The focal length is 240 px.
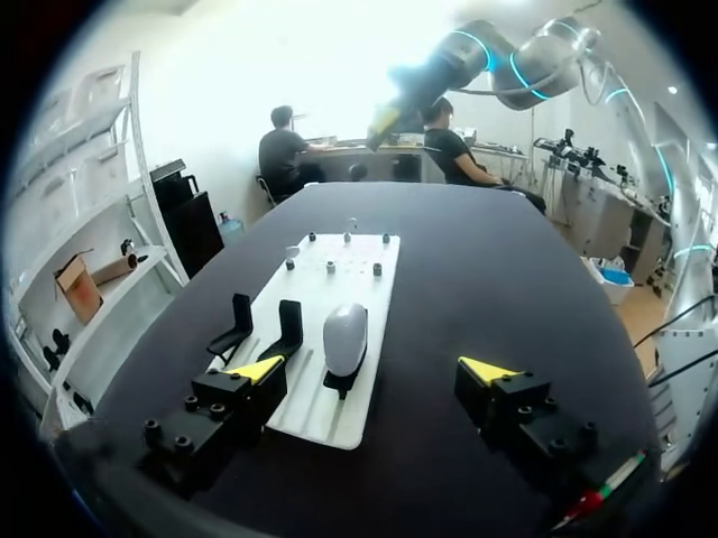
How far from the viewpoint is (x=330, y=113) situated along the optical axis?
6.707ft

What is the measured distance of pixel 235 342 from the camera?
0.19 m

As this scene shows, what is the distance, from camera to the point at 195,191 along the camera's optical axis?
4.156ft

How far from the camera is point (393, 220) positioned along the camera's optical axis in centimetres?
42.9

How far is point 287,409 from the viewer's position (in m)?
0.15

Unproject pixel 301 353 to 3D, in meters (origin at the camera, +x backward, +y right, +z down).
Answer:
(-0.196, -0.061, 0.071)

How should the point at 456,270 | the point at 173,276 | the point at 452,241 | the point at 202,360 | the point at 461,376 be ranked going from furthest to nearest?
the point at 173,276
the point at 452,241
the point at 456,270
the point at 202,360
the point at 461,376

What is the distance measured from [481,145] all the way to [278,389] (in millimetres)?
2321

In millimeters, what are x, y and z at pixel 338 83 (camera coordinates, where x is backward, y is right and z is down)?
(-2129, -378, -2288)

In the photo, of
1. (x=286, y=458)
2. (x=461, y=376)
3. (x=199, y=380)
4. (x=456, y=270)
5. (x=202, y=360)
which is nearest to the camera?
(x=199, y=380)

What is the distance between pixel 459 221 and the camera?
415 mm

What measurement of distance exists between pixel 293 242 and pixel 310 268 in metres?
0.11

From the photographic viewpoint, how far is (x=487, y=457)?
0.11m

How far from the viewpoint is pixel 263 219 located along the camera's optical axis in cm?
50.7

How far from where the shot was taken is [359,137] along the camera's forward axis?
2.15 metres

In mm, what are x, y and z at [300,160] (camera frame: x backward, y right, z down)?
(-1874, -623, -1014)

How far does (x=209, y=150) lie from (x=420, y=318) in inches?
87.37

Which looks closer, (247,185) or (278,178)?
(278,178)

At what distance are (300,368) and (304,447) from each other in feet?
0.23

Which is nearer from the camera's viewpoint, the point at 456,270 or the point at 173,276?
the point at 456,270

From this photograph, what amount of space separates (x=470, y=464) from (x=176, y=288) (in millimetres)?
1777

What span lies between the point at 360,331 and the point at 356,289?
107 millimetres
